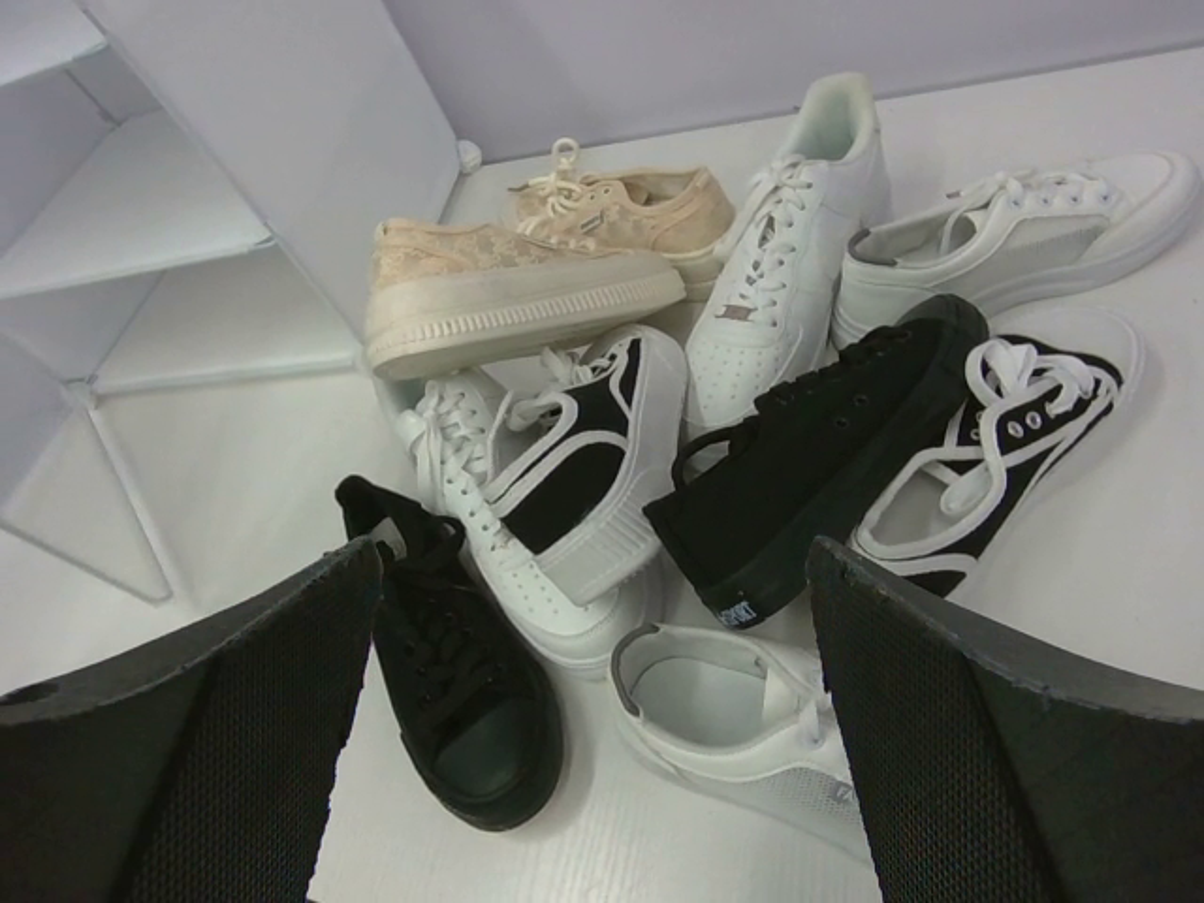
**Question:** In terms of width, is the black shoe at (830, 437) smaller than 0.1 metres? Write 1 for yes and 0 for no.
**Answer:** 1

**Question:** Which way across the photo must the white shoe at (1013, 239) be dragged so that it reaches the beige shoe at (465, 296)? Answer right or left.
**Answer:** Left

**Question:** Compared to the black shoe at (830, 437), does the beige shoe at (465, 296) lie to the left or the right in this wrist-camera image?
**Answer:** Left

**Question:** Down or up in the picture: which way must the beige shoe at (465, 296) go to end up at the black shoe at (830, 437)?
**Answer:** Down

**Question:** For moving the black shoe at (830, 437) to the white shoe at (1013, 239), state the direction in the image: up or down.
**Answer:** Up

